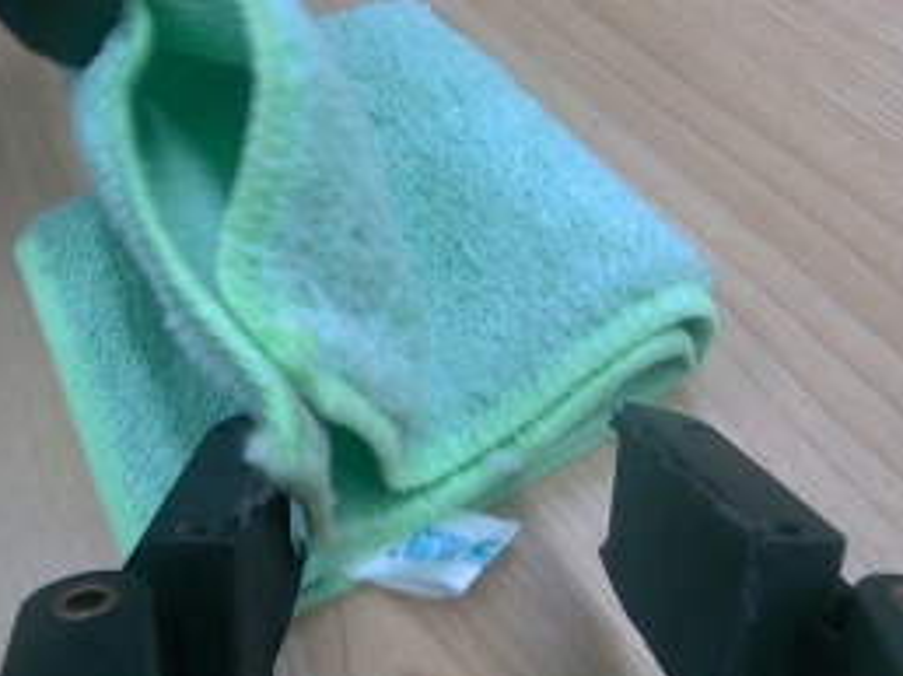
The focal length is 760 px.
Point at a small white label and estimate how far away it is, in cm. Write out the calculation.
Position in the image: (439, 558)
Endpoints: (391, 587), (516, 525)
Apparent size = sqrt((516 - 391)^2 + (587 - 525)^2) = 140 px
Real size: about 2.6 cm
Distance from the camera = focal length * real size / apparent size = 760 * 2.6 / 140 = 14.1 cm
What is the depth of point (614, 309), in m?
0.136
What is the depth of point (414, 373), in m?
0.122
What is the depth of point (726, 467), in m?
0.082
